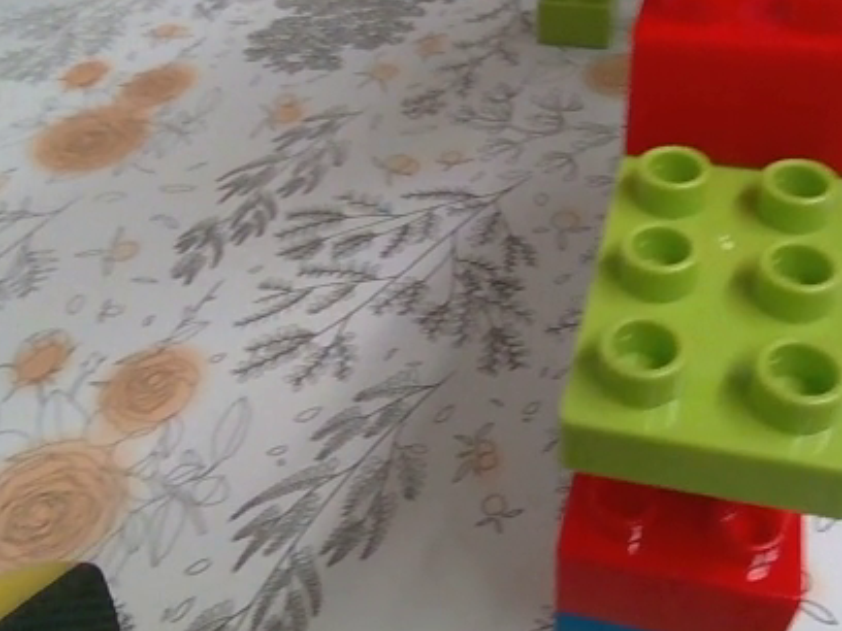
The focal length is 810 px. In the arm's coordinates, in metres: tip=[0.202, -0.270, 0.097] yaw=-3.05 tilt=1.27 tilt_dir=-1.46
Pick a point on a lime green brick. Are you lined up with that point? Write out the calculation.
Lime green brick: pixel (727, 326)
Where the gripper would land if lowered vertically: below the image
Error right in the image: about 0.027 m
Error up in the image: about 0.019 m
Image right, in the arm's axes = (cos(yaw), sin(yaw)) = (cos(-3.05), sin(-3.05)) = (-0.996, -0.091)
Image up, in the arm's axes = (-sin(yaw), cos(yaw)) = (0.091, -0.996)
Move = error right * image right + error up * image up = 0.027 * (-0.996, -0.091) + 0.019 * (0.091, -0.996) = (-0.025, -0.021) m
Goal = tip + move = (0.202, -0.270) + (-0.025, -0.021) = (0.177, -0.291) m
Distance to move = sqrt((-0.025)^2 + (-0.021)^2) = 0.033 m
Lined up (within 0.02 m)? 0.033 >= 0.02, so no
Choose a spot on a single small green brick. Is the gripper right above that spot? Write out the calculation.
Single small green brick: pixel (580, 5)
Where the gripper would land if lowered vertically: below the image
Error right in the image: about 0.035 m
Error up in the image: about 0.287 m
Image right, in the arm's axes = (cos(yaw), sin(yaw)) = (cos(-3.05), sin(-3.05)) = (-0.996, -0.091)
Image up, in the arm's axes = (-sin(yaw), cos(yaw)) = (0.091, -0.996)
Move = error right * image right + error up * image up = 0.035 * (-0.996, -0.091) + 0.287 * (0.091, -0.996) = (-0.009, -0.289) m
Goal = tip + move = (0.202, -0.270) + (-0.009, -0.289) = (0.193, -0.559) m
Distance to move = sqrt((-0.009)^2 + (-0.289)^2) = 0.289 m
Lined up (within 0.02 m)? 0.289 >= 0.02, so no
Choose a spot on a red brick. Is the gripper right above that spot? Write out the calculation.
Red brick: pixel (758, 38)
Where the gripper would land if lowered vertically: below the image
Error right in the image: about 0.035 m
Error up in the image: about 0.048 m
Image right, in the arm's axes = (cos(yaw), sin(yaw)) = (cos(-3.05), sin(-3.05)) = (-0.996, -0.091)
Image up, in the arm's axes = (-sin(yaw), cos(yaw)) = (0.091, -0.996)
Move = error right * image right + error up * image up = 0.035 * (-0.996, -0.091) + 0.048 * (0.091, -0.996) = (-0.030, -0.051) m
Goal = tip + move = (0.202, -0.270) + (-0.030, -0.051) = (0.172, -0.321) m
Distance to move = sqrt((-0.030)^2 + (-0.051)^2) = 0.059 m
Lined up (within 0.02 m)? 0.059 >= 0.02, so no
